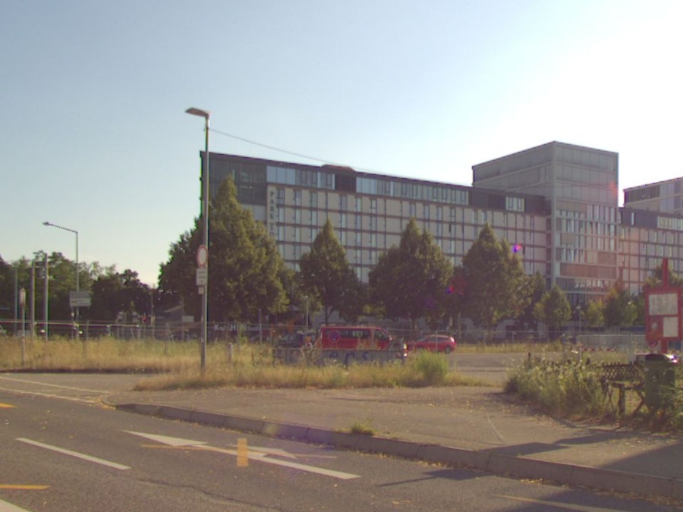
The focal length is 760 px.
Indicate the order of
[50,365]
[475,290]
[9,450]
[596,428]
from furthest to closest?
[475,290] → [50,365] → [596,428] → [9,450]

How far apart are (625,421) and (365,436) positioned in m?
4.16

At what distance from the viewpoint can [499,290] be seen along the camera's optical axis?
78213mm

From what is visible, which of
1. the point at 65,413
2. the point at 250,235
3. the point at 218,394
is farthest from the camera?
the point at 250,235

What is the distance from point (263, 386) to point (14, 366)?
1542cm

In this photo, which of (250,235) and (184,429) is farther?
(250,235)

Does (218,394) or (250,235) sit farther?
(250,235)

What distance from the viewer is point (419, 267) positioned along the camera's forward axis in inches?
2924

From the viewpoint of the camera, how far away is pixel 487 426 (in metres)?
10.6

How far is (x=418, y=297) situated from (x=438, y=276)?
2.99 m

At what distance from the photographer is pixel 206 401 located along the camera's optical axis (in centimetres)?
1525

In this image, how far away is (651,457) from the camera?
26.0 ft

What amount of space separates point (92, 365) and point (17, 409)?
16686mm

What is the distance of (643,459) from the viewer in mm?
7790

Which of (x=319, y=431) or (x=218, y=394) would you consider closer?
(x=319, y=431)

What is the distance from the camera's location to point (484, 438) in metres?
9.56

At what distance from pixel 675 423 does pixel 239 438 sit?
19.8ft

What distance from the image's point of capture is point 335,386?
63.6 feet

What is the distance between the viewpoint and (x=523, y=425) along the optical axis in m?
10.9

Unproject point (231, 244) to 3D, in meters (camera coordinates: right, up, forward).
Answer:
(-9.18, 0.88, 64.63)

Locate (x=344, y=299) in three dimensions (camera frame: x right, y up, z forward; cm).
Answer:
(32, -395, 6982)

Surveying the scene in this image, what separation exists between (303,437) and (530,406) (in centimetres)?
615

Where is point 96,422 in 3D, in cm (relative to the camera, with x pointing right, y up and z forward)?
(-400, -265, 1237)
